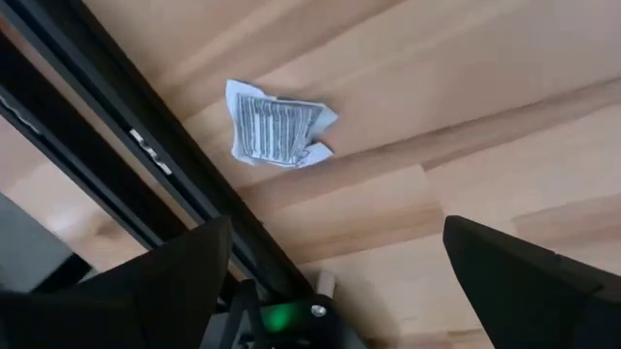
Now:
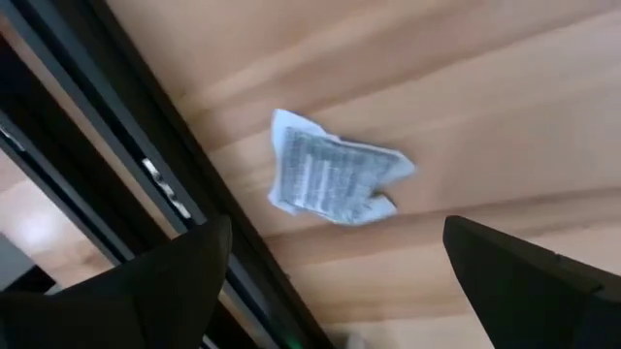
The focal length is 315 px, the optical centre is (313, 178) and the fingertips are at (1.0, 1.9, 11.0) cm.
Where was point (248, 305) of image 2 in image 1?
[241, 259]
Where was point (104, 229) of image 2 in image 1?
[111, 196]
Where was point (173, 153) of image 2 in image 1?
[154, 124]
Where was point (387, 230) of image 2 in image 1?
[329, 171]
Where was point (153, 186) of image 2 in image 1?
[140, 150]
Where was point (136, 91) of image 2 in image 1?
[119, 76]
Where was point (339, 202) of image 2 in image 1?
[285, 150]
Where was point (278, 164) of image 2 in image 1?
[235, 124]
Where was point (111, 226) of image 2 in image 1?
[115, 193]
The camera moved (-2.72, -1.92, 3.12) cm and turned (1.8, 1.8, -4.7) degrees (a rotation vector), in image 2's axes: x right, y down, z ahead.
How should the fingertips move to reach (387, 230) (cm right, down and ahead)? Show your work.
Same point in image 1: (329, 171)
Lens distortion: small
Without the rotation = (329, 171) rotated by (-1.8, -1.8, 4.7) degrees = (319, 182)
Parallax in x = 319 - 387 = -68 px
Pixels from centre = 319 - 313 = 6 px
Depth = (focal length * move right - pixels from centre * move ahead) / parallax = (315 * (-2.72) - 6 * 3.12) / (-68) = (-856.8 - 18.72) / (-68) = -875.52 / (-68) = 12.9 cm
Right of the camera = (x - centre x) * depth / focal length = (387 - 313) * 12.9 / 315 = 3.0 cm
Down from the camera = (y - centre y) * depth / focal length = (230 - 178) * 12.9 / 315 = 2.1 cm
Offset = (right, down, depth) - fingertips = (3.0, 2.1, 12.9) - (1.0, 1.9, 11.0) = (2.0, 0.2, 1.9) cm
Is that point where the fingertips would close? no
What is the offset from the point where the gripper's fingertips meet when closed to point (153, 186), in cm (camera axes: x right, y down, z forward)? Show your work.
Same point in image 1: (140, 150)
Lens distortion: small
Without the rotation = (140, 150) rotated by (-1.8, -1.8, 4.7) degrees = (130, 145)
Parallax in y = 145 - 186 = -41 px
Pixels from centre = 145 - 178 = -33 px
Depth = (focal length * move down - pixels from centre * move ahead) / parallax = (315 * (-1.92) - (-33) * 3.12) / (-41) = (-604.8 - (-102.96)) / (-41) = -501.84 / (-41) = 12.2 cm
Right of the camera = (x - centre x) * depth / focal length = (153 - 313) * 12.2 / 315 = -6.2 cm
Down from the camera = (y - centre y) * depth / focal length = (186 - 178) * 12.2 / 315 = 0.3 cm
Offset = (right, down, depth) - fingertips = (-6.2, 0.3, 12.2) - (1.0, 1.9, 11.0) = (-7.2, -1.6, 1.2) cm
Is that point where the fingertips would close? no
